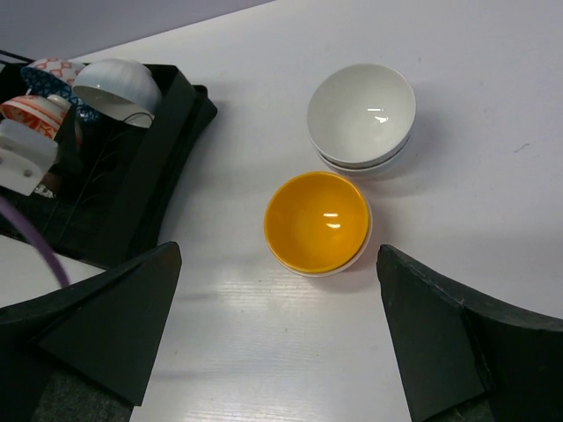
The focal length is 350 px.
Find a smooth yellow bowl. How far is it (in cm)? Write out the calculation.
Position in the image: (318, 214)
Opposite edges: (279, 259), (353, 185)
Apparent size = sqrt((353 - 279)^2 + (259 - 185)^2) = 105 px
Actual size: about 11.1 cm
Distance = focal length * actual size / apparent size = 350 * 11.1 / 105 = 37.0 cm
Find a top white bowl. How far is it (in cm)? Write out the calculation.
Position in the image: (362, 109)
Opposite edges: (307, 116), (413, 116)
Apparent size = 413 - 307 = 106 px
Actual size: about 11.5 cm
Distance = focal length * actual size / apparent size = 350 * 11.5 / 106 = 38.0 cm
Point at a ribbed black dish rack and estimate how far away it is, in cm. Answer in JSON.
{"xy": [147, 158], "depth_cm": 44.2}
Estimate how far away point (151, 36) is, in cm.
69.3
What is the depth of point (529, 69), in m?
0.42
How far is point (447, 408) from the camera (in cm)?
8.4
